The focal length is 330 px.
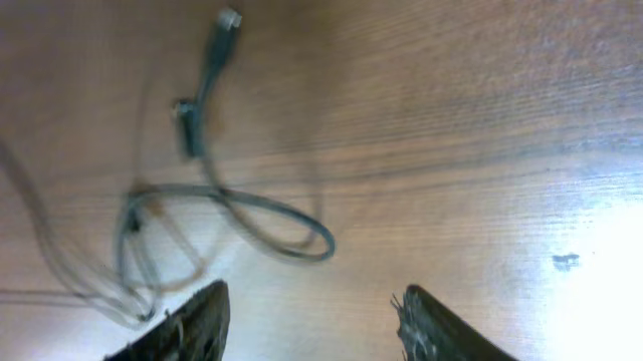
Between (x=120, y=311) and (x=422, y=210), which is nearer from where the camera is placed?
(x=422, y=210)

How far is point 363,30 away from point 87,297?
1.166 feet

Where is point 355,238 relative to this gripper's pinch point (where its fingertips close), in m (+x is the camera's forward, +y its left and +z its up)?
(0.090, -0.021, 0.002)

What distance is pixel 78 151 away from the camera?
0.802 feet

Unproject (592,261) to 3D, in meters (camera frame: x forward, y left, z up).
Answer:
(0.145, -0.122, -0.037)

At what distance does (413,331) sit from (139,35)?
206 mm

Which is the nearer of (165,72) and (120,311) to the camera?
(165,72)

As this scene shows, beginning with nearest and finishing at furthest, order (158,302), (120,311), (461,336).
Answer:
(461,336) → (158,302) → (120,311)

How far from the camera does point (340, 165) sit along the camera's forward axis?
172 mm

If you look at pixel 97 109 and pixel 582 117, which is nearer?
pixel 582 117

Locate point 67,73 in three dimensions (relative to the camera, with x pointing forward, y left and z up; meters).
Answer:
(0.220, 0.171, 0.072)

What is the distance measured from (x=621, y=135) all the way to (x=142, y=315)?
0.356 m

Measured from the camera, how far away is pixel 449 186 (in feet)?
0.509

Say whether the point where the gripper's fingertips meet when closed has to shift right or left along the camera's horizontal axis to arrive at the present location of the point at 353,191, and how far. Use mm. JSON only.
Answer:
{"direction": "right", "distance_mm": 19}

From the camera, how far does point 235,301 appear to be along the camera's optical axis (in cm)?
24.1

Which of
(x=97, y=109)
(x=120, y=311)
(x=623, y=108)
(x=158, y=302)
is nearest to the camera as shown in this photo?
(x=623, y=108)

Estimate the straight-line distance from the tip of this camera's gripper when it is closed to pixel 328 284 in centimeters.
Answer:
11.3

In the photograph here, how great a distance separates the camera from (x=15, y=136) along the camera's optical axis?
26.7 cm

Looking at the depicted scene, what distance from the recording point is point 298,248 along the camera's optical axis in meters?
0.201

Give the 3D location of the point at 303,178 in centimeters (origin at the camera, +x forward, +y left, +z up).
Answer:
(18.3, 0.8, 0.0)

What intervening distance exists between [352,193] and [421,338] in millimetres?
102

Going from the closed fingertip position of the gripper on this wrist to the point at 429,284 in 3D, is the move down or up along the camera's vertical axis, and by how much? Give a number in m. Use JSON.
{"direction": "down", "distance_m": 0.023}

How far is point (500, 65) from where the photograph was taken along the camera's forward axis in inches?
5.15

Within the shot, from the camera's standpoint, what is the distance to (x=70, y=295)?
33.1 centimetres

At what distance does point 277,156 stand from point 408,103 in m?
0.076

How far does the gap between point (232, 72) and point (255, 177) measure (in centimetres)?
6.0

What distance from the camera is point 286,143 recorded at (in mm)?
179
